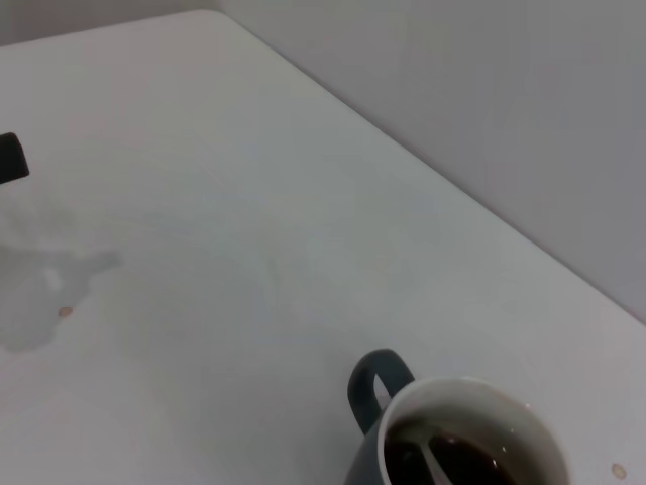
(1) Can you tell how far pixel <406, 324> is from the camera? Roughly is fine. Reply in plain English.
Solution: It's about 40 cm away.
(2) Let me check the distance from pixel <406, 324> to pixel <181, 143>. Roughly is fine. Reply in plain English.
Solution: The distance is about 25 cm.
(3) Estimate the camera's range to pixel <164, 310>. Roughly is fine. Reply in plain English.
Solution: 38 cm, roughly.
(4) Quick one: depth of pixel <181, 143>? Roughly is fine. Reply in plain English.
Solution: Pixel <181, 143> sits about 51 cm away.
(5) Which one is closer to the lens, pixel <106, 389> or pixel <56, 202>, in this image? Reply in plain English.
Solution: Pixel <106, 389> is closer.
